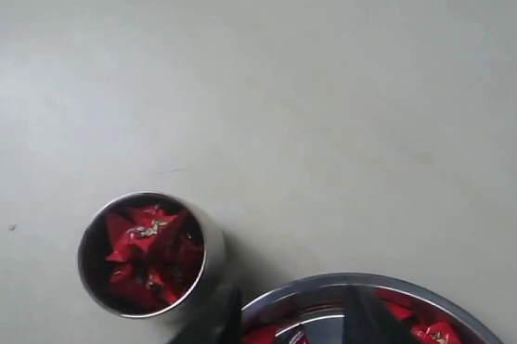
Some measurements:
Question: To centre the small steel cup at [96, 271] in the shot, which way should the camera pan, right or left?
[a] left
[b] right
Answer: a

Question: Would a sideways shift to the camera's left take the gripper toward or away from the small steel cup at [96, 271]?
[a] away from
[b] toward
Answer: b

